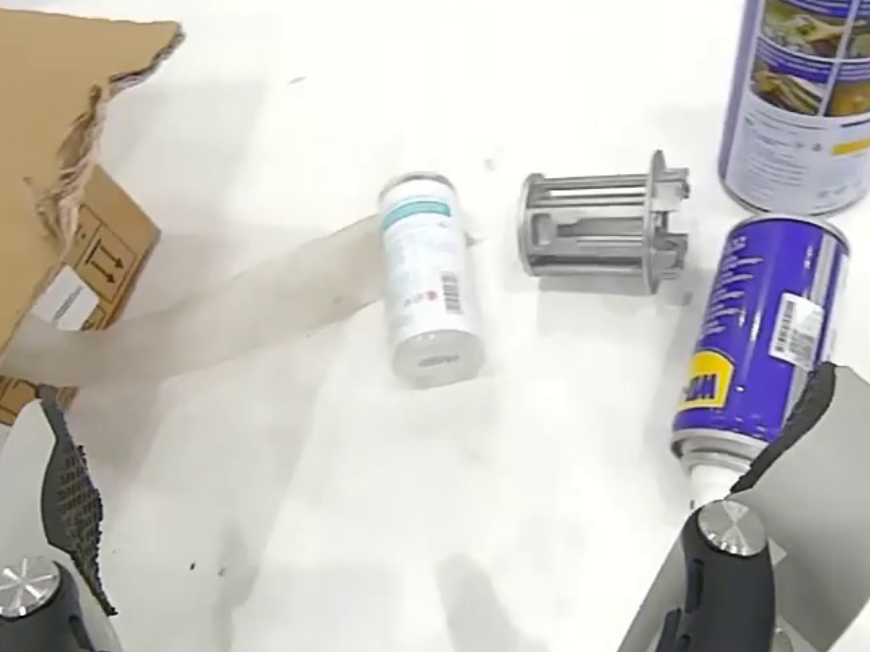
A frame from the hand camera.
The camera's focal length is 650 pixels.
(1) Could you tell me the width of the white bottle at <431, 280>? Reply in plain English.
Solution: Probably around 4.0 cm.
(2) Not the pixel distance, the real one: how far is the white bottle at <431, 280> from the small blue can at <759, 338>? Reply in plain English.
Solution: ~13.1 cm
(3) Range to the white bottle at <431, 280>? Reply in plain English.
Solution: Around 27.9 cm.
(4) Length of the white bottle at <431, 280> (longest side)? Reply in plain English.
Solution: My estimate is 10.0 cm.
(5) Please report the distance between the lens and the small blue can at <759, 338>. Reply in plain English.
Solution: It's 21.4 cm away.
